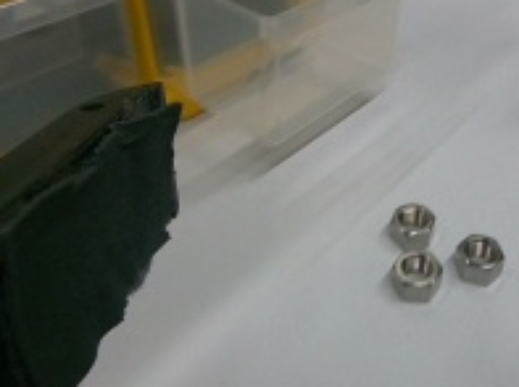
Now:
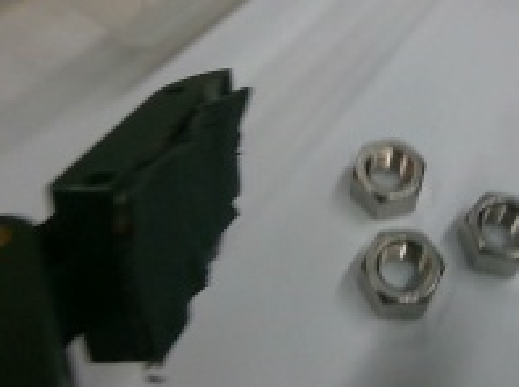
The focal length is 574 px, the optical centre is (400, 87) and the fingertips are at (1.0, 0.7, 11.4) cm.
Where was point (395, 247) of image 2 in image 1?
[413, 259]
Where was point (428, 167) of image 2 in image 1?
[437, 219]
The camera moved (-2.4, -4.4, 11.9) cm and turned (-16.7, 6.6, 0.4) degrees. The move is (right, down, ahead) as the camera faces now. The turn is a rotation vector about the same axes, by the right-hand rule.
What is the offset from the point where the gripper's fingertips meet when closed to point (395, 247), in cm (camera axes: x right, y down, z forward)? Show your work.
In image 1: (413, 259)
Lens distortion: small
Corrected for the turn = (413, 259) rotated by (16.7, -6.6, -0.4) degrees = (348, 87)
Disparity in y = 87 - 247 = -160 px
Pixels from centre = 87 - 87 = 0 px
Depth = (focal length * move down - pixels from centre * move ahead) / disparity = (574 * (-4.4) - 0 * 11.9) / (-160) = (-2525.6 - 0) / (-160) = -2525.6 / (-160) = 15.8 cm
Right of the camera = (x - centre x) * depth / focal length = (395 - 400) * 15.8 / 574 = -0.1 cm
Down from the camera = (y - centre y) * depth / focal length = (247 - 87) * 15.8 / 574 = 4.4 cm
From the fingertips = (right, down, depth) - fingertips = (-0.1, 4.4, 15.8) - (1.0, 0.7, 11.4) = (-1.1, 3.7, 4.4) cm
Would the fingertips close on that exact spot? no
